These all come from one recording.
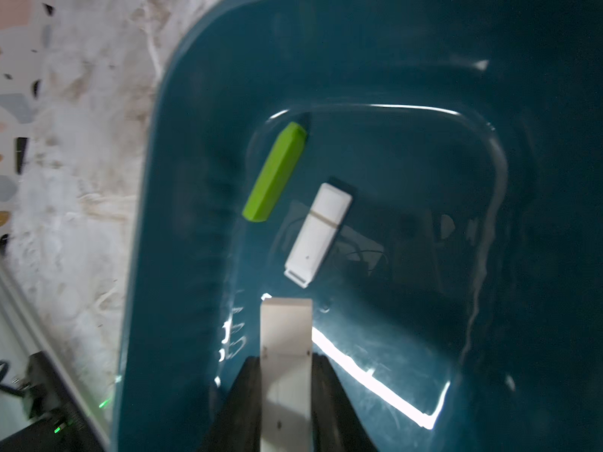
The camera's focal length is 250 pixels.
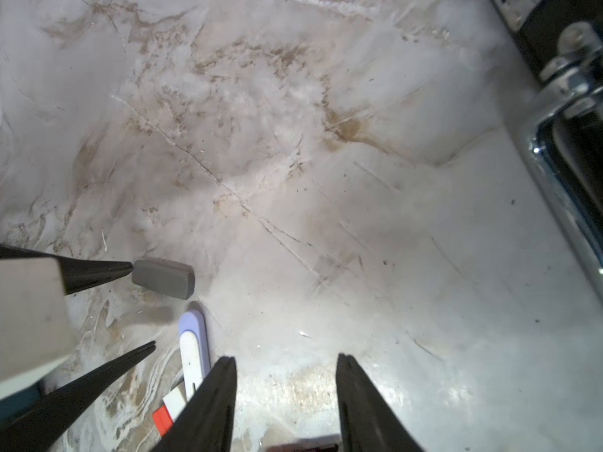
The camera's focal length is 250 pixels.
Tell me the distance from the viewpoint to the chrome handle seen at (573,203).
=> roughly 11.2 cm
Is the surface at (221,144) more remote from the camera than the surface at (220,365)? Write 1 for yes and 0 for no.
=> 1
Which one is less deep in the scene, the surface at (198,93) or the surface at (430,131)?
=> the surface at (430,131)
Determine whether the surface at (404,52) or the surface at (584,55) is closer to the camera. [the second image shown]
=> the surface at (584,55)
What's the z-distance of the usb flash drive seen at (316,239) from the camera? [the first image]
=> roughly 13.9 cm
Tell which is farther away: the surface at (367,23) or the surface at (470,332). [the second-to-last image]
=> the surface at (470,332)
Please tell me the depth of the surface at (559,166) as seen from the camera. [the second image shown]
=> roughly 11.4 cm
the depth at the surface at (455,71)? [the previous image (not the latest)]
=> roughly 10.9 cm
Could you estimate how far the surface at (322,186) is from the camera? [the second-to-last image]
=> roughly 13.9 cm
